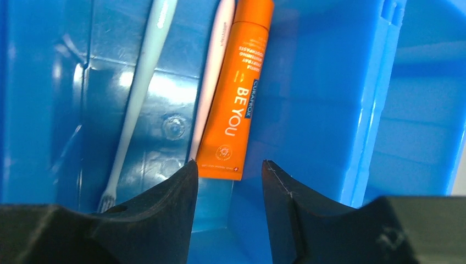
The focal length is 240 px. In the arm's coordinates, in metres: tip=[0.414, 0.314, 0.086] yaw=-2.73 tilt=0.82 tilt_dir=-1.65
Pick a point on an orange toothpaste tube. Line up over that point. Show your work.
Orange toothpaste tube: at (220, 158)
Spot straight below the gripper: (193, 146)
Error right in the image ≈ 0.021 m
Error up in the image ≈ -0.011 m
Image right, in the arm's axes = (cos(yaw), sin(yaw)) = (cos(-2.73), sin(-2.73)) = (-0.916, -0.400)
Image up, in the arm's axes = (-sin(yaw), cos(yaw)) = (0.400, -0.916)
Move = error right · image right + error up · image up = 0.021 · (-0.916, -0.400) + (-0.011) · (0.400, -0.916) = (-0.024, 0.002) m
Goal = tip + move = (0.414, 0.314) + (-0.024, 0.002) = (0.390, 0.316) m
Distance to move = √((-0.024)² + 0.002²) = 0.024 m
Lined up before moving (within 0.02 m)? 0.024 ≥ 0.02, so no
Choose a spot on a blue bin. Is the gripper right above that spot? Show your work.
Blue bin: at (360, 131)
Spot straight below the gripper: (193, 146)
Error right in the image ≈ 0.062 m
Error up in the image ≈ 0.021 m
Image right, in the arm's axes = (cos(yaw), sin(yaw)) = (cos(-2.73), sin(-2.73)) = (-0.916, -0.400)
Image up, in the arm's axes = (-sin(yaw), cos(yaw)) = (0.400, -0.916)
Move = error right · image right + error up · image up = 0.062 · (-0.916, -0.400) + 0.021 · (0.400, -0.916) = (-0.048, -0.044) m
Goal = tip + move = (0.414, 0.314) + (-0.048, -0.044) = (0.366, 0.270) m
Distance to move = √((-0.048)² + (-0.044)²) = 0.065 m
Lined up (within 0.02 m)? 0.065 ≥ 0.02, so no
